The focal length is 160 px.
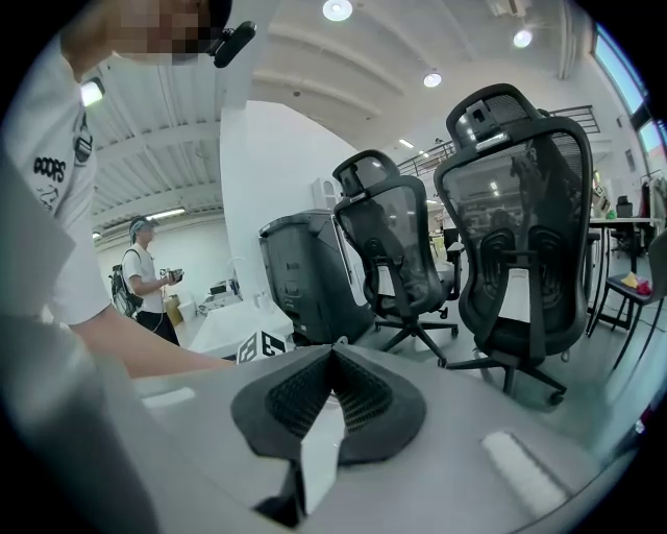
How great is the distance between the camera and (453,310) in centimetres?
125.5

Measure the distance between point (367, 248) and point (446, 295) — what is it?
0.492 meters

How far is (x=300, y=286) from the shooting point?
1.011 m

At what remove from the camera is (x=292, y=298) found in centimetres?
106.9

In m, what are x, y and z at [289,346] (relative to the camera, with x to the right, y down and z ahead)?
(-0.081, 0.145, 0.263)

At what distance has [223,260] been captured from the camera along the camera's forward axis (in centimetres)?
338.5

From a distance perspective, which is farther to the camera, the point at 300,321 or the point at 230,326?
the point at 300,321

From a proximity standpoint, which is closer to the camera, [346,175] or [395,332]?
[346,175]

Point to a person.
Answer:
(145, 276)

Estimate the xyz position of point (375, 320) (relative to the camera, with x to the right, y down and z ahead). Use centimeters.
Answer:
(34.6, 44.3, 123.8)

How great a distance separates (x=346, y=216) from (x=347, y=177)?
0.767ft

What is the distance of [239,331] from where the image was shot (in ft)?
2.162

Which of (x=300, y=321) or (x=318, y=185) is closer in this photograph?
(x=300, y=321)

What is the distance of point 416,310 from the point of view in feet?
2.265

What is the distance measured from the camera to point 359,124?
13.904 feet

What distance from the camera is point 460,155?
339 millimetres

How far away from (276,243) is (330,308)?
0.591 metres

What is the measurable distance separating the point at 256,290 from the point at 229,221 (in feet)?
2.000
